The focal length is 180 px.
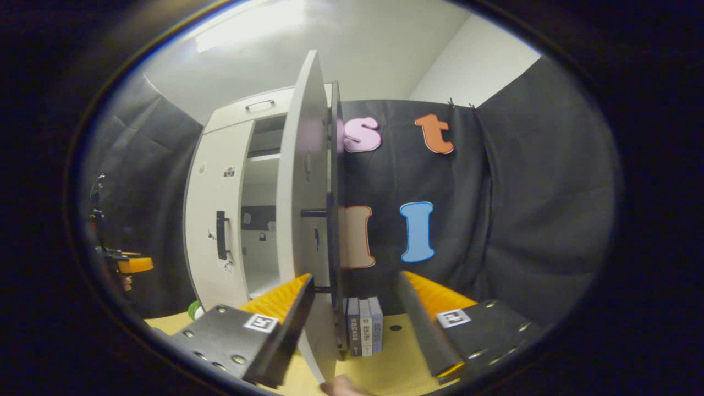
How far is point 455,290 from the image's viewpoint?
0.670 metres

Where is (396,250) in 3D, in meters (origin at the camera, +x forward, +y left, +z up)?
(0.726, -0.187, -0.237)

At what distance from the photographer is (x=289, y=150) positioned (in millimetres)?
166

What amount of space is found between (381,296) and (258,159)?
0.809 meters

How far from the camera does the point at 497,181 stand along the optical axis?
63.6 centimetres

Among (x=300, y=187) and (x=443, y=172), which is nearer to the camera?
(x=300, y=187)

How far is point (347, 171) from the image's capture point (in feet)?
2.565

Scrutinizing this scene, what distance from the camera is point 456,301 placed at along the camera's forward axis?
0.080m

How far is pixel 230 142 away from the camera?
407 millimetres

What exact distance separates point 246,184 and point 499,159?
121.9cm

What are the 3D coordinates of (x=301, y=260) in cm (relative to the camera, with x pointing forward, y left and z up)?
(17.5, 5.6, -7.1)

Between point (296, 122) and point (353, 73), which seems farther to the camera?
point (353, 73)

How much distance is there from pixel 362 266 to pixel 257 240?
489 mm

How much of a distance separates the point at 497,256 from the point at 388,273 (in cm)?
54.5

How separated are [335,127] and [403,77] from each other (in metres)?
1.909

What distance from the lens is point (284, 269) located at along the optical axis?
14.7 centimetres

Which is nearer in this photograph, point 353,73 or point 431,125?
point 431,125

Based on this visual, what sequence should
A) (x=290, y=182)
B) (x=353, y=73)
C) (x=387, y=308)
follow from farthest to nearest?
(x=353, y=73) → (x=387, y=308) → (x=290, y=182)

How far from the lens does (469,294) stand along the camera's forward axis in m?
0.655

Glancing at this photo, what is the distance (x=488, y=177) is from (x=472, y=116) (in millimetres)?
453

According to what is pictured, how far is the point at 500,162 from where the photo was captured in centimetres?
61.1

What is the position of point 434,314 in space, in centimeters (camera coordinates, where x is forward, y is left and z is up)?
(7.2, -4.5, -7.1)

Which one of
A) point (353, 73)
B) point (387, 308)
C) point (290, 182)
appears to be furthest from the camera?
point (353, 73)
